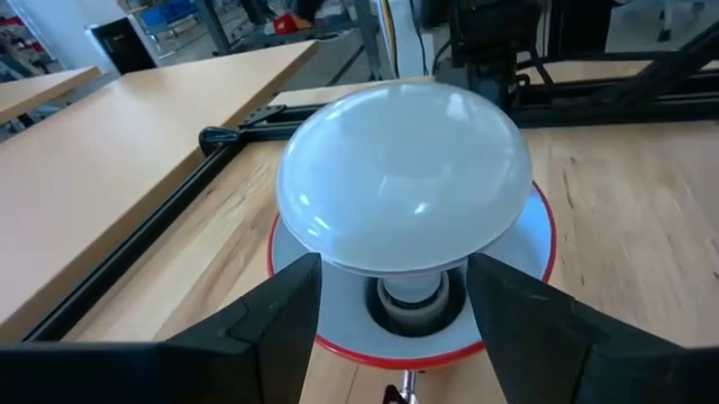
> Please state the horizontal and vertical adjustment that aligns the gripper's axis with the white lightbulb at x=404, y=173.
It's 0.4 centimeters right and 2.4 centimeters up.
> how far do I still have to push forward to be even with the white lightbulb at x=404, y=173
2.2 centimeters ahead.
